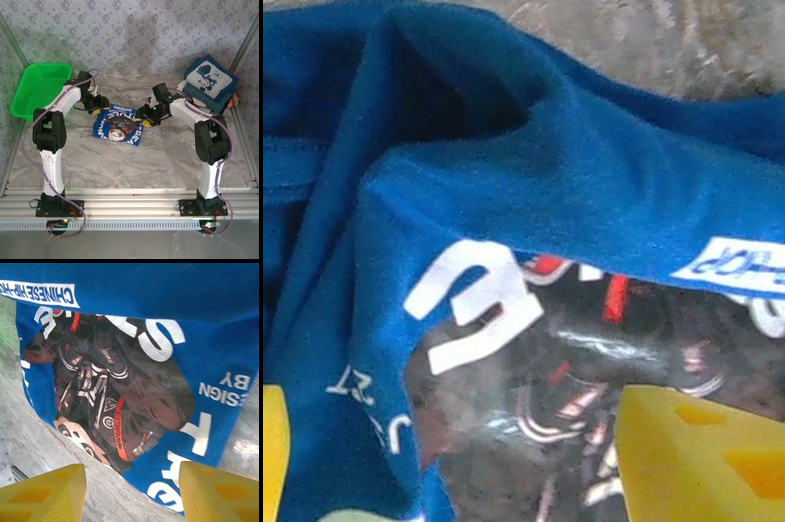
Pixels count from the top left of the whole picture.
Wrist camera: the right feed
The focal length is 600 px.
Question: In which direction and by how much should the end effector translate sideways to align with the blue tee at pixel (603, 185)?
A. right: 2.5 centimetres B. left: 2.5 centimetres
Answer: A

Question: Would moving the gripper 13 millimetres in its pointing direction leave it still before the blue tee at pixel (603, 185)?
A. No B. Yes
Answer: B

